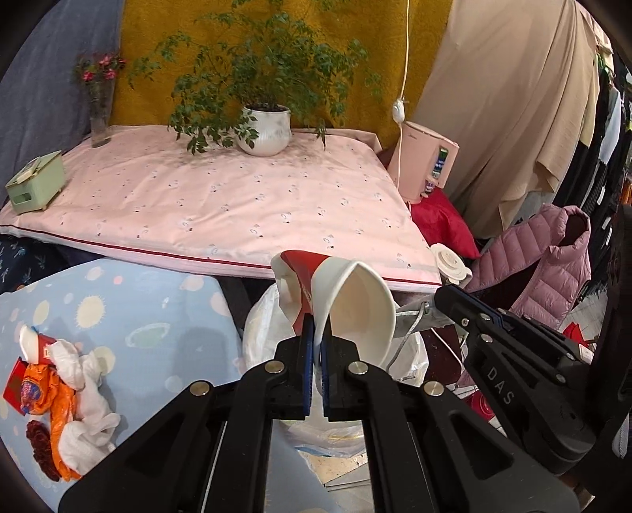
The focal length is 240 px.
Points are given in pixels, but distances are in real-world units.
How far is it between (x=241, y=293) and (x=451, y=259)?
21.95 inches

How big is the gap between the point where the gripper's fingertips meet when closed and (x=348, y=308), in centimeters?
2.2

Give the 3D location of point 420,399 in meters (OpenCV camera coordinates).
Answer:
(0.033, 0.046, 0.063)

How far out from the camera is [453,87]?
22.83 inches

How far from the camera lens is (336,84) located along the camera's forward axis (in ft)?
1.586

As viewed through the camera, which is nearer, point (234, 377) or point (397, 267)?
point (234, 377)

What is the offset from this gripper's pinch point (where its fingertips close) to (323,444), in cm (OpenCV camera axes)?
(0.8, 17.0, 7.5)

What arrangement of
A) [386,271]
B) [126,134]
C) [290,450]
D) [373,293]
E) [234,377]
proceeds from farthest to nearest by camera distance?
1. [126,134]
2. [386,271]
3. [234,377]
4. [290,450]
5. [373,293]

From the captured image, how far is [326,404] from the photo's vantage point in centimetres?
6.7

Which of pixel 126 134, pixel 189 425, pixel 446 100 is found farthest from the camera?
pixel 126 134

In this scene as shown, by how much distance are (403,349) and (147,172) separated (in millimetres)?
685

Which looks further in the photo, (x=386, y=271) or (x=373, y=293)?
(x=386, y=271)

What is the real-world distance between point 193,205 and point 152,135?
59.3 centimetres

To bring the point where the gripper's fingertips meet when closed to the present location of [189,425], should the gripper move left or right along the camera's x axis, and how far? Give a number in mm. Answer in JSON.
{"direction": "left", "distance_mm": 35}

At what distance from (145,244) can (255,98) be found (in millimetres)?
508

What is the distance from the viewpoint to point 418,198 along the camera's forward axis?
724mm

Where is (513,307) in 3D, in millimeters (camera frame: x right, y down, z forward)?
(590, 156, 540)

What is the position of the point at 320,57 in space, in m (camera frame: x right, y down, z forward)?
(0.007, -0.412, 0.381)

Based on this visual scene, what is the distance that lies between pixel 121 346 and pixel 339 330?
0.302m

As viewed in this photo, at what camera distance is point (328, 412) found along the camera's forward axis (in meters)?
0.066

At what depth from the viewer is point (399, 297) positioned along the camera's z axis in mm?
437

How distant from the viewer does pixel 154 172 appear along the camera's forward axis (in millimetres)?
489

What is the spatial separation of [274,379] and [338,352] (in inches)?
1.17

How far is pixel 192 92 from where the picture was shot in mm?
454

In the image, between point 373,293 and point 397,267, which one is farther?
point 397,267

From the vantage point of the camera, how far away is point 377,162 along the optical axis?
741 mm

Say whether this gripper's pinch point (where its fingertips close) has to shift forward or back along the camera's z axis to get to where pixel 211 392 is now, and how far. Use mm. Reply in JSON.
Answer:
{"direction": "back", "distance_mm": 66}
